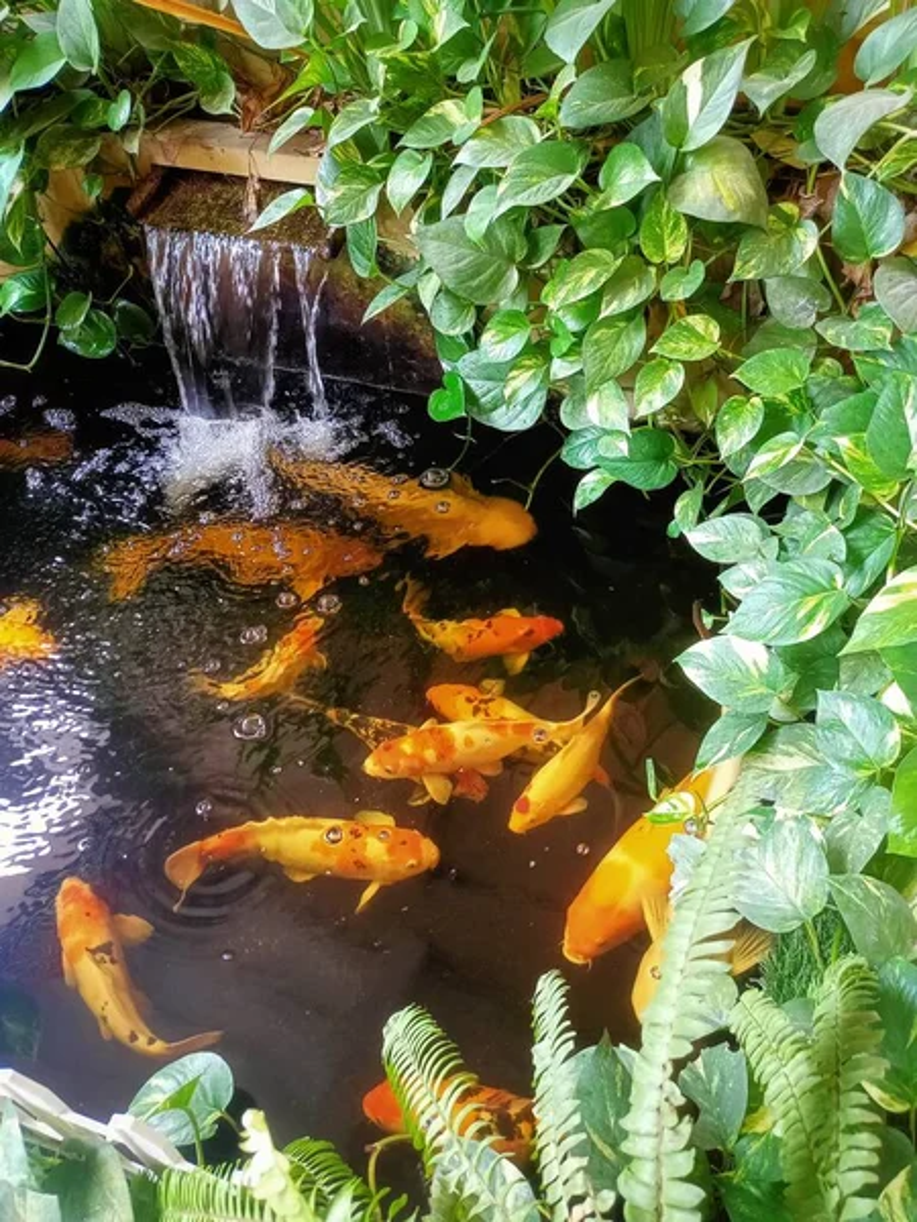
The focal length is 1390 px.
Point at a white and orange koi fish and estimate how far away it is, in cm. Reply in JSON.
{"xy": [314, 850], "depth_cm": 174.6}
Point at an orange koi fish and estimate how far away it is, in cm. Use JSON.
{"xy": [243, 557], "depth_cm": 216.5}
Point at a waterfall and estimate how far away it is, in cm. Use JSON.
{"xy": [217, 316], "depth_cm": 242.8}
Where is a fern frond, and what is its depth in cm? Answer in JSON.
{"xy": [846, 1086], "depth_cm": 104.6}
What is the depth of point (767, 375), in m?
1.57
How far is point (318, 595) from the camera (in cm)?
208.8
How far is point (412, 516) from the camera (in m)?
2.21
